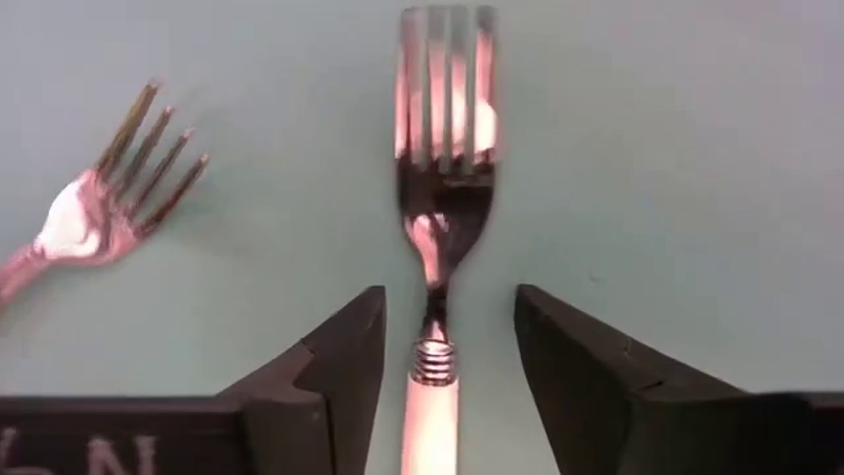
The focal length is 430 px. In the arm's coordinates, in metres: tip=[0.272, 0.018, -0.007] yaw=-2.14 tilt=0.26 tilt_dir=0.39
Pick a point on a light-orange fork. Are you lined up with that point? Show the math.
Light-orange fork: pixel (107, 198)
Going straight down, the gripper lands at: (464, 296)
Error right in the image: about -0.103 m
Error up in the image: about 0.024 m
Image right, in the arm's axes = (cos(yaw), sin(yaw)) = (cos(-2.14), sin(-2.14)) = (-0.539, -0.842)
Image up, in the arm's axes = (-sin(yaw), cos(yaw)) = (0.842, -0.539)
Move = error right * image right + error up * image up = -0.103 * (-0.539, -0.842) + 0.024 * (0.842, -0.539) = (0.076, 0.074) m
Target = tip + move = (0.272, 0.018) + (0.076, 0.074) = (0.348, 0.092) m
Length of the move = sqrt(0.076^2 + 0.074^2) = 0.106 m
Lined up (within 0.02 m)? 0.106 >= 0.02, so no
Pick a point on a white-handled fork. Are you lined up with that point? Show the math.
White-handled fork: pixel (446, 198)
Going straight down, the gripper lands at: (464, 296)
Error right in the image: about -0.003 m
Error up in the image: about 0.028 m
Image right, in the arm's axes = (cos(yaw), sin(yaw)) = (cos(-2.14), sin(-2.14)) = (-0.539, -0.842)
Image up, in the arm's axes = (-sin(yaw), cos(yaw)) = (0.842, -0.539)
Move = error right * image right + error up * image up = -0.003 * (-0.539, -0.842) + 0.028 * (0.842, -0.539) = (0.025, -0.013) m
Target = tip + move = (0.272, 0.018) + (0.025, -0.013) = (0.297, 0.005) m
Length of the move = sqrt(0.025^2 + (-0.013)^2) = 0.028 m
Lined up (within 0.02 m)? 0.028 >= 0.02, so no
